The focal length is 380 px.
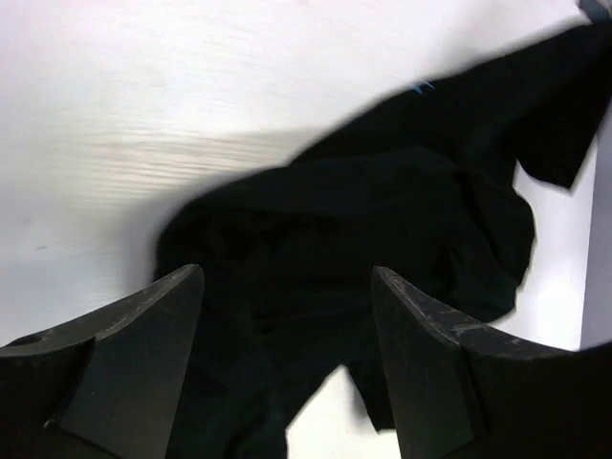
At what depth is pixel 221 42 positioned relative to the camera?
27.4 centimetres

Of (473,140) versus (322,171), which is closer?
(322,171)

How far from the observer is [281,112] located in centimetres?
30.5

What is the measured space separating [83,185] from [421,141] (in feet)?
0.955

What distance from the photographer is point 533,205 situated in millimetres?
529

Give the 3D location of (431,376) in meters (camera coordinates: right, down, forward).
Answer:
(0.029, 0.031, 0.080)

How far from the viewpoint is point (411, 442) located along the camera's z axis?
0.315 feet

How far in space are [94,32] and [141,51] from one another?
28 millimetres

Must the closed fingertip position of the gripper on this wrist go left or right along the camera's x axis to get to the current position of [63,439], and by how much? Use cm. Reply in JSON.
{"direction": "left", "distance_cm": 3.8}

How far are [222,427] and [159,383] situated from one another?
0.204m

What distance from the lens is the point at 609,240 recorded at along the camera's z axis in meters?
0.662

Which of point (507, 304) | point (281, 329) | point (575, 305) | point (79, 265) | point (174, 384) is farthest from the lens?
point (575, 305)

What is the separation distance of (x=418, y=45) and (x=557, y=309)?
0.484m

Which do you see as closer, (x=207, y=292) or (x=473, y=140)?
(x=207, y=292)

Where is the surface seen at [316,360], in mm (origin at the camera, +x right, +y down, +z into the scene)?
(14, 104, 306)

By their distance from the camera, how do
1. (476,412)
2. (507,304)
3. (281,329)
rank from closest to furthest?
(476,412)
(281,329)
(507,304)

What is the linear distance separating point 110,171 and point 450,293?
0.330 m

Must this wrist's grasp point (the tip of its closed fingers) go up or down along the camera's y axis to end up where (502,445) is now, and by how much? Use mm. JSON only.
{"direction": "down", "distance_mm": 16}

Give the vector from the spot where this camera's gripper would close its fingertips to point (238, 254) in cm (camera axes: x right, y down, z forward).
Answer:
(-3.8, -0.1, 12.1)

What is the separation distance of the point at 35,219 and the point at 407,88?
0.336 metres

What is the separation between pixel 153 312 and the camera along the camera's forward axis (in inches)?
4.00

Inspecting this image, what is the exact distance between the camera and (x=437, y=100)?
14.51 inches

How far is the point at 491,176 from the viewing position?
408mm

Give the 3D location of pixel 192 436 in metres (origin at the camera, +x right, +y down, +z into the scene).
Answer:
(-0.077, 0.148, 0.271)

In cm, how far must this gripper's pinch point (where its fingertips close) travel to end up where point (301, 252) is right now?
14.6

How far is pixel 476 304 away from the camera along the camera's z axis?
0.405 m
